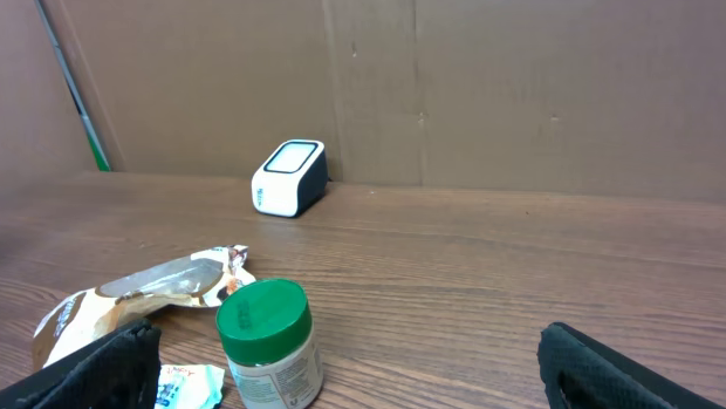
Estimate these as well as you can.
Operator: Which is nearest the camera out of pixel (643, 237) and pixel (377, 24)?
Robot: pixel (643, 237)
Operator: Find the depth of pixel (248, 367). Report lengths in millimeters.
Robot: 256
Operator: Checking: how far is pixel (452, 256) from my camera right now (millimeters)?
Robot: 455
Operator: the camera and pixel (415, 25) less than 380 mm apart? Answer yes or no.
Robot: No
